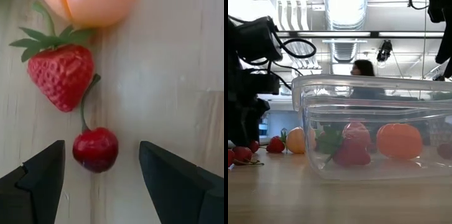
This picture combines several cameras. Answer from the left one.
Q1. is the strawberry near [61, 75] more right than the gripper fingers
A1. No.

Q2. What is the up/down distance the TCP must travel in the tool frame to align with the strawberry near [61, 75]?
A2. Up 41 mm.

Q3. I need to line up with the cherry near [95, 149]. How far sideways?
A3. Left 5 mm.

